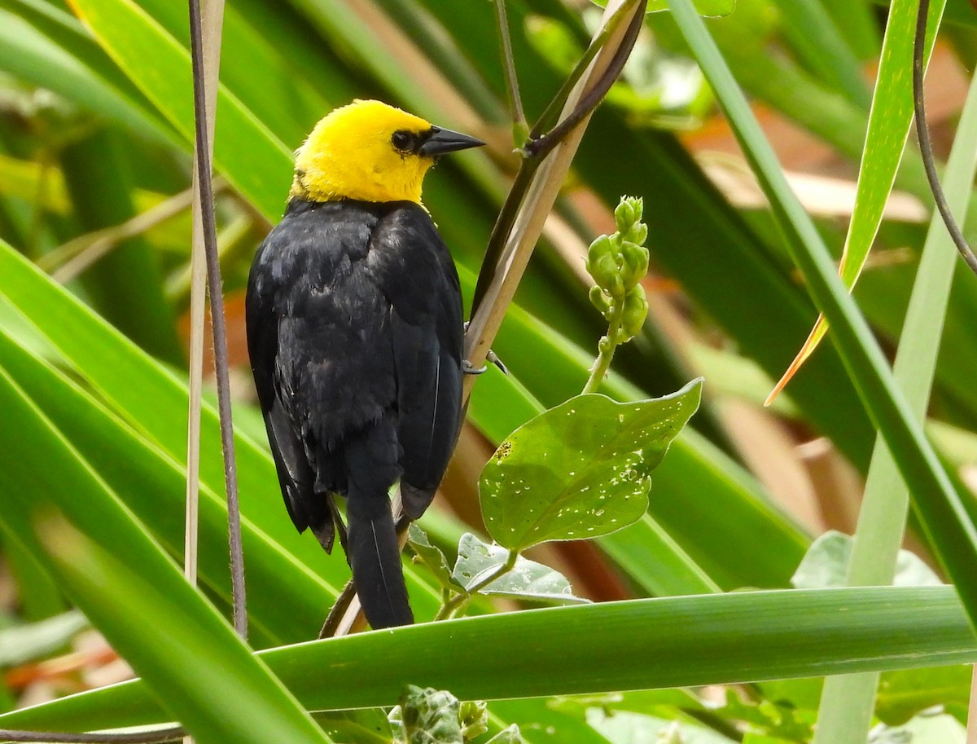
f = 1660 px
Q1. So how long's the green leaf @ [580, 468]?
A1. The longest measurement of the green leaf @ [580, 468] is around 0.077 m.

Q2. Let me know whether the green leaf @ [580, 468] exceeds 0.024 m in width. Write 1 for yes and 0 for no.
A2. 1

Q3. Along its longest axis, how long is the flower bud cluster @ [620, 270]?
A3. The maximum extent of the flower bud cluster @ [620, 270] is roughly 0.048 m.

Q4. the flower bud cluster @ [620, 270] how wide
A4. To fit around the flower bud cluster @ [620, 270], the fingers should spread 0.019 m.

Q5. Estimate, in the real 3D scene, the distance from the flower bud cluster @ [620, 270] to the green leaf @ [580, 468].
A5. The segment joining the flower bud cluster @ [620, 270] and the green leaf @ [580, 468] has a length of 0.066 m.

